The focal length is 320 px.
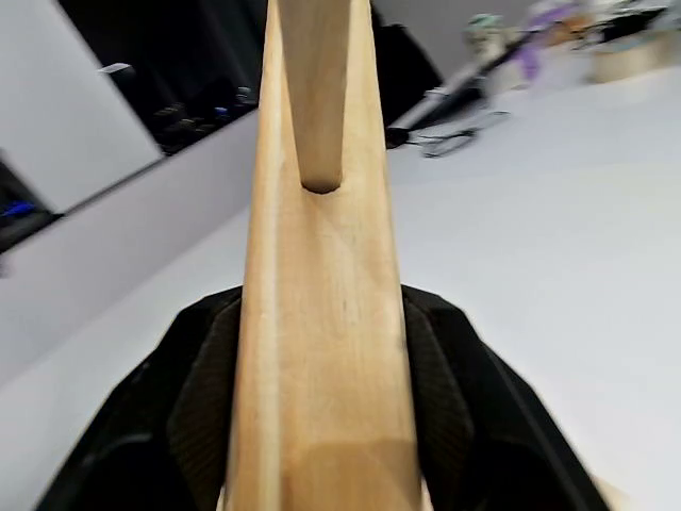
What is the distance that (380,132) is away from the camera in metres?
0.100

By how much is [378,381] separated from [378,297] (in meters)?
0.020

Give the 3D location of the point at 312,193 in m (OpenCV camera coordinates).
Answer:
(-0.005, -0.023, 0.090)

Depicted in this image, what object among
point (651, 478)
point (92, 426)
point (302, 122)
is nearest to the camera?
point (92, 426)

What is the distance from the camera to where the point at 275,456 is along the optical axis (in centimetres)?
6.7

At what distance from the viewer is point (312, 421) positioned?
0.069 metres

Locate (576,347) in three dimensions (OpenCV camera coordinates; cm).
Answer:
(17.2, 5.1, 22.7)

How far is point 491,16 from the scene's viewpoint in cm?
86.8

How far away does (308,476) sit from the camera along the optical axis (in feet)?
0.212

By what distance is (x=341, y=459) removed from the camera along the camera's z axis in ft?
0.215

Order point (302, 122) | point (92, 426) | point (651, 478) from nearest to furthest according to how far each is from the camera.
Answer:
point (92, 426) < point (302, 122) < point (651, 478)

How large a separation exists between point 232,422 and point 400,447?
3.7 centimetres

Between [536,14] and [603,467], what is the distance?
1360 millimetres

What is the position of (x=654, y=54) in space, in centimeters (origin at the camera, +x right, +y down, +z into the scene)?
(53.2, -36.1, 51.2)

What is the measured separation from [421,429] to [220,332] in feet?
0.161

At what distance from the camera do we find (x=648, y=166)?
0.346 m

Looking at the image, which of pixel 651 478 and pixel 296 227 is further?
pixel 651 478

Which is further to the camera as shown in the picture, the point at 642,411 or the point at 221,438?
the point at 642,411

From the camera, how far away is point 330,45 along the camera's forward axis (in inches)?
2.33

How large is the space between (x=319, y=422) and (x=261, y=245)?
0.148 ft

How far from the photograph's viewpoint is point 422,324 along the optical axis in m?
0.072

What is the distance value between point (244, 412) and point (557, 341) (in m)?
0.249

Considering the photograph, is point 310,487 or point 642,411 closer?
point 310,487
